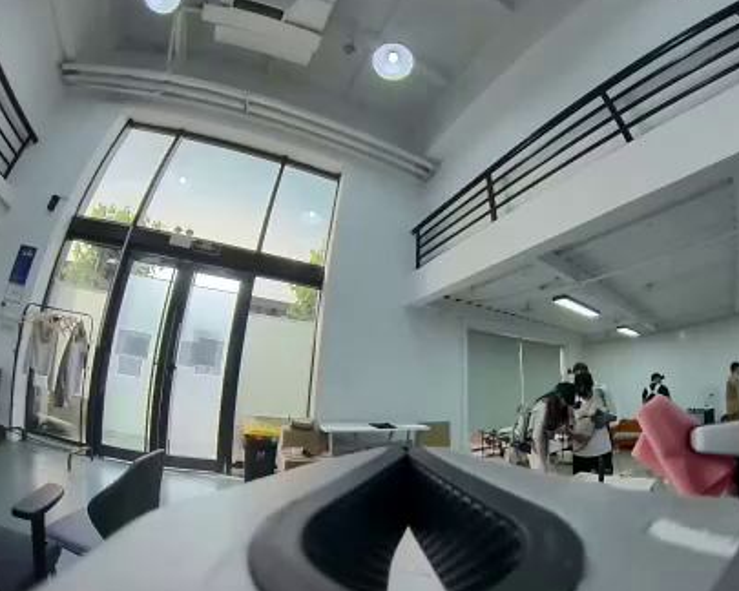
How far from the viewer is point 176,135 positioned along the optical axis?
3204 mm

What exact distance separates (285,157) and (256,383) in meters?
3.108

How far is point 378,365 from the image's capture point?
3.307 m

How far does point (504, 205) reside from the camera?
2.613 m

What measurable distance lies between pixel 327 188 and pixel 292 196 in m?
0.546

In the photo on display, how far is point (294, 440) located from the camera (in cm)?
243.5

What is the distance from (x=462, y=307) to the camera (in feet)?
13.363

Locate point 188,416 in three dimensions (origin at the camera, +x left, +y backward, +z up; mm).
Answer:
(1968, -2584, -1267)

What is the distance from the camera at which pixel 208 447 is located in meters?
2.570

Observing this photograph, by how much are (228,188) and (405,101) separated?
2.939 metres

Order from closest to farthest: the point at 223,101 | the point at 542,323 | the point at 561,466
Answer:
the point at 223,101
the point at 561,466
the point at 542,323

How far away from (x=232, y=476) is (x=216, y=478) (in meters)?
0.176

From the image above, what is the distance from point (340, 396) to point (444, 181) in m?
3.221

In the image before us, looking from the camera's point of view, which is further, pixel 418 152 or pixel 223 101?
pixel 418 152

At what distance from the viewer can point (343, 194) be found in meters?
3.823

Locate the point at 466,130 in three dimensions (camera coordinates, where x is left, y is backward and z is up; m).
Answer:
(-1.280, -3.381, 2.303)

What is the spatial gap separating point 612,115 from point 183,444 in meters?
5.021

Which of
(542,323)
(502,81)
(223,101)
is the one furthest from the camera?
(542,323)

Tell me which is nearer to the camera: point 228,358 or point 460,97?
point 228,358

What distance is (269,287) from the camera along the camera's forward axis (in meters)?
3.325

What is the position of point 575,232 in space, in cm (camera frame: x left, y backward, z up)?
(-152.9, -173.1, 49.8)

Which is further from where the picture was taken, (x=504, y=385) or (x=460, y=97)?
(x=504, y=385)

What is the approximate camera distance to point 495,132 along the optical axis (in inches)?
114.57
